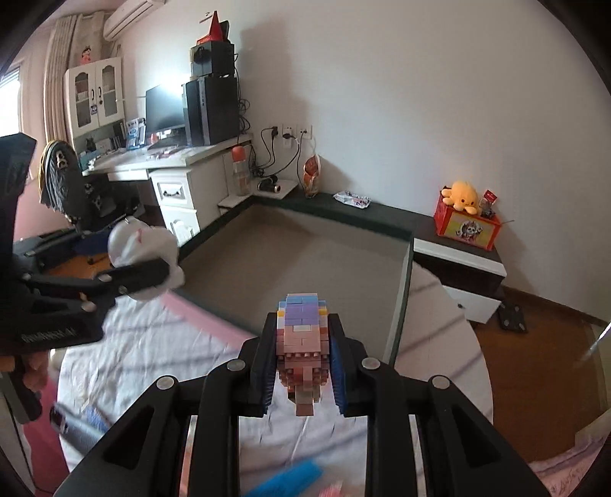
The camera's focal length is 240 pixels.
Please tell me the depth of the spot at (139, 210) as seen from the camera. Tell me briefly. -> The spot at (139, 210) sits about 72.2 inches away.
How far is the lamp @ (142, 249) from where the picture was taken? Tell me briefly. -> Roughly 4.9 inches.
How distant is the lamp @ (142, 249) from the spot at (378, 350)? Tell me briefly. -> About 9.3 inches.
